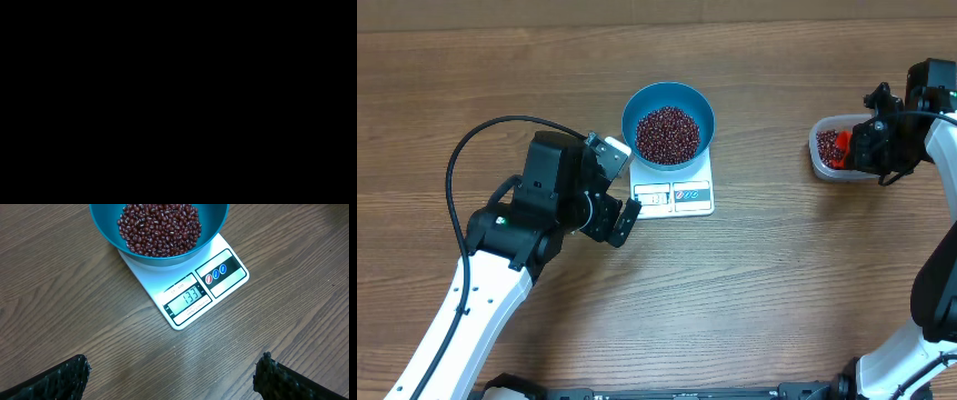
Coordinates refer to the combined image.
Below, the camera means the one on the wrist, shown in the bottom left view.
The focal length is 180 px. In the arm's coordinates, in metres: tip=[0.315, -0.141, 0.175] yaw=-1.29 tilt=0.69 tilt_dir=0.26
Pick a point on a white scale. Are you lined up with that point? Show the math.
White scale: pixel (185, 294)
Where the gripper would land if lowered straight down: (172, 352)
Offset right in the picture ≈ 0.018 m
Offset up in the picture ≈ 0.087 m
Picture right, in the arm's axes = (cos(yaw), sin(yaw)) = (cos(-1.29), sin(-1.29)) = (0.277, -0.961)
Picture up, in the arm's axes = (-sin(yaw), cos(yaw)) = (0.961, 0.277)
Move = offset right × picture right + offset up × picture up = 0.018 × (0.277, -0.961) + 0.087 × (0.961, 0.277) = (0.089, 0.007) m
Target = tip + move = (0.315, -0.141) + (0.089, 0.007) = (0.404, -0.134) m
Length of the move = √(0.089² + 0.007²) = 0.089 m
Lined up (within 0.02 m)? 0.089 ≥ 0.02, so no
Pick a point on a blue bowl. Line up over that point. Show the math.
Blue bowl: pixel (106, 220)
Where the gripper would land if lowered straight down: (172, 352)
Offset right in the picture ≈ -0.091 m
Offset up in the picture ≈ 0.170 m
Picture right, in the arm's axes = (cos(yaw), sin(yaw)) = (cos(-1.29), sin(-1.29)) = (0.277, -0.961)
Picture up, in the arm's axes = (-sin(yaw), cos(yaw)) = (0.961, 0.277)
Move = offset right × picture right + offset up × picture up = -0.091 × (0.277, -0.961) + 0.170 × (0.961, 0.277) = (0.138, 0.135) m
Target = tip + move = (0.315, -0.141) + (0.138, 0.135) = (0.453, -0.006) m
Length of the move = √(0.138² + 0.135²) = 0.193 m
Lined up to begin with (within 0.02 m)? 0.193 ≥ 0.02, so no
